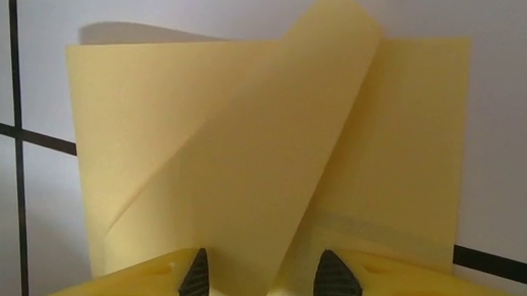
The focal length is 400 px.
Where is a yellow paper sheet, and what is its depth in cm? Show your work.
Position in the image: (385, 200)
Edge pixels: (319, 182), (452, 242)
Size in the image = sqrt((452 - 319)^2 + (242 - 182)^2) = 146 px
Physical size: about 2.9 cm
Depth = focal length * physical size / size in the image = 400 * 2.9 / 146 = 7.9 cm
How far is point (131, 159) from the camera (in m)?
0.11
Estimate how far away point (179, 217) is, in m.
0.11
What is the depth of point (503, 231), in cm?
7.5
